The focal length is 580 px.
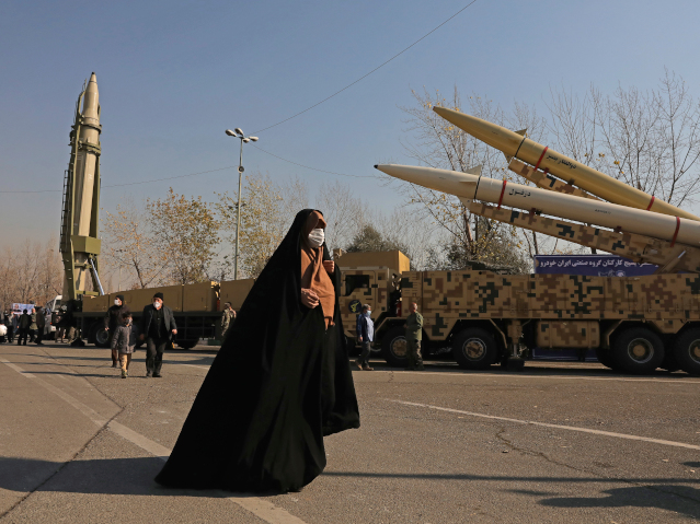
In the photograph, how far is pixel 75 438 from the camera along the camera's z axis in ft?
17.0

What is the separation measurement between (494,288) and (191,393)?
8.53 m

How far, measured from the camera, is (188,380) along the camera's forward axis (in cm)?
1053

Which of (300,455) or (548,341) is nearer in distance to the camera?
(300,455)

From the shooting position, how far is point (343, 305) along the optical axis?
15325 millimetres

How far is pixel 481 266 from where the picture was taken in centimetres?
1627

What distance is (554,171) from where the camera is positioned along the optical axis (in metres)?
17.0

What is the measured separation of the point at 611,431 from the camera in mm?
5846

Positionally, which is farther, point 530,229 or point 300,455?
point 530,229

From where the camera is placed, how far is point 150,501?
11.1 ft

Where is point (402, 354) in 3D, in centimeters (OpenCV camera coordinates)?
(136, 241, 1487)

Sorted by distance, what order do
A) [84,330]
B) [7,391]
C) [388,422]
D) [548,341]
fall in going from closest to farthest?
1. [388,422]
2. [7,391]
3. [548,341]
4. [84,330]

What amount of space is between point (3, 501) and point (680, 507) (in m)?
3.95

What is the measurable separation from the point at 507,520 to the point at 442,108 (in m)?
16.4

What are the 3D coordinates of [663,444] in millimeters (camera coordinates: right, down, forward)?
(2829, 1652, 5160)

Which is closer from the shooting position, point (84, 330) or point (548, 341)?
point (548, 341)

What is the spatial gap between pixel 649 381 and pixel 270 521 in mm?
10693

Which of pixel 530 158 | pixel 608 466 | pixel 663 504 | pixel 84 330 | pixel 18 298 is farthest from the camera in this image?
pixel 18 298

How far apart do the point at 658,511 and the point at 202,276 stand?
36.9 metres

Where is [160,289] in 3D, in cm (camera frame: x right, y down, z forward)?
(-668, 97, 2043)

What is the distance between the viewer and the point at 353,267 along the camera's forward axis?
53.1ft

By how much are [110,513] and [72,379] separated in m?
8.02

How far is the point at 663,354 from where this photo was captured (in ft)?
44.6
